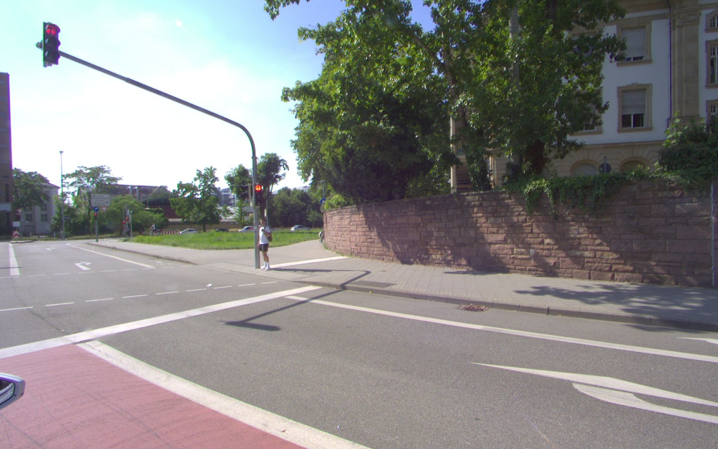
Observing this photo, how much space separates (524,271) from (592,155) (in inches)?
789

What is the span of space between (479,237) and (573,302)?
4488mm

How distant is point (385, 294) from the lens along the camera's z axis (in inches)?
364

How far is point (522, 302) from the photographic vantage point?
24.9ft

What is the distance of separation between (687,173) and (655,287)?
248cm

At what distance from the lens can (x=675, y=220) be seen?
8.43 m

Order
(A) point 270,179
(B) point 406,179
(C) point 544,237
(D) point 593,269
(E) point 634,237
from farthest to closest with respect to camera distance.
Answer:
(A) point 270,179
(B) point 406,179
(C) point 544,237
(D) point 593,269
(E) point 634,237

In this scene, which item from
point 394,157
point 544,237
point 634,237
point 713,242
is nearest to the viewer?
point 713,242

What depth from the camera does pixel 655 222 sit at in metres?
8.69

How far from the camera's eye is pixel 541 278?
33.4 feet

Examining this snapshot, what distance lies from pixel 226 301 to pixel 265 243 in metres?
6.26

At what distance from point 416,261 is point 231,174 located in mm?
45324

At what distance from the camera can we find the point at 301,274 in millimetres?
12911

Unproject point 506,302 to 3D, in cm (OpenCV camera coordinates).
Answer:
(295, 149, 764)

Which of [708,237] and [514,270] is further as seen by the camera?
[514,270]

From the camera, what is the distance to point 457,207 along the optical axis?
12.4 metres

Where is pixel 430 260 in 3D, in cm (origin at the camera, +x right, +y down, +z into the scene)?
(251, 121, 1343)

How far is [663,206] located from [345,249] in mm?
13215

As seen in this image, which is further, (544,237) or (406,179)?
(406,179)

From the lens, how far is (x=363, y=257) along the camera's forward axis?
56.6 feet

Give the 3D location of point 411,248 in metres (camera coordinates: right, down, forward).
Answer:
(1.96, 0.84, 14.21)

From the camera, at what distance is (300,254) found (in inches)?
802
